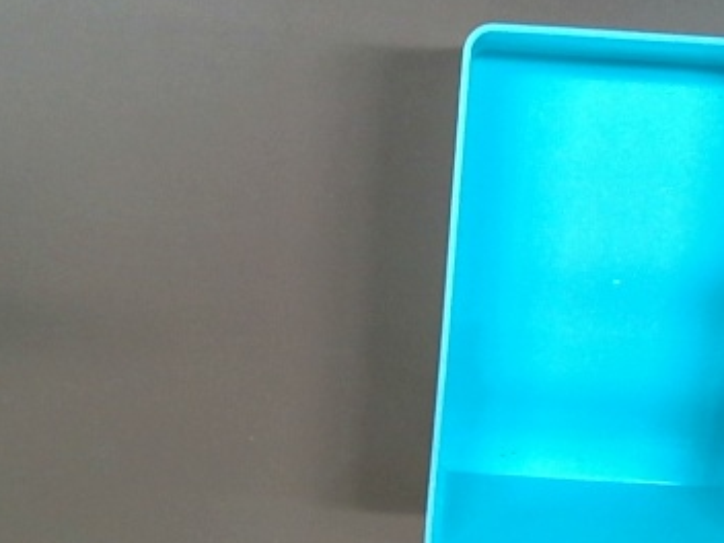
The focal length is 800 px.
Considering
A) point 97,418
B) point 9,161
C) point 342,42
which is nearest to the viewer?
point 342,42

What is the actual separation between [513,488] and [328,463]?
0.136 metres

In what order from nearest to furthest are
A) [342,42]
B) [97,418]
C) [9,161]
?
[342,42]
[9,161]
[97,418]

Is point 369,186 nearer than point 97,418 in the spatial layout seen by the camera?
Yes

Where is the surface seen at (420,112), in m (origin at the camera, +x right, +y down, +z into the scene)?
(0.039, -0.104, 0.522)

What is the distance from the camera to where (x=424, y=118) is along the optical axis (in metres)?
0.523

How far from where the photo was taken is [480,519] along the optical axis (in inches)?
20.49

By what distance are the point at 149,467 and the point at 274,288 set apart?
17.2 cm

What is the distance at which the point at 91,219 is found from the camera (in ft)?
1.817

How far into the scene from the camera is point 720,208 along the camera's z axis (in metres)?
0.521

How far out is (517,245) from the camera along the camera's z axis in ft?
1.764

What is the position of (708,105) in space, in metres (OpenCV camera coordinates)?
(0.224, -0.107, 0.507)

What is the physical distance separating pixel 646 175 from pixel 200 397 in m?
0.348

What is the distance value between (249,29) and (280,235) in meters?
0.136

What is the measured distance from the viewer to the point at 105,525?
24.15 inches

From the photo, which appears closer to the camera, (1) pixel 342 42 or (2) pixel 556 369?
(1) pixel 342 42

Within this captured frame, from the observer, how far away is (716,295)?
1.753 feet

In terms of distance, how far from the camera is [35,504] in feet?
2.009

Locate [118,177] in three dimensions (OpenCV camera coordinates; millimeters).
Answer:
(-165, -63, 545)

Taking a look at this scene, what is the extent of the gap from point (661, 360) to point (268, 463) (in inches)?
11.53

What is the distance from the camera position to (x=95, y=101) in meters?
0.534

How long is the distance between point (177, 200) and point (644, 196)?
314 mm

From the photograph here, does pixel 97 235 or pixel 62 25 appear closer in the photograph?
pixel 62 25
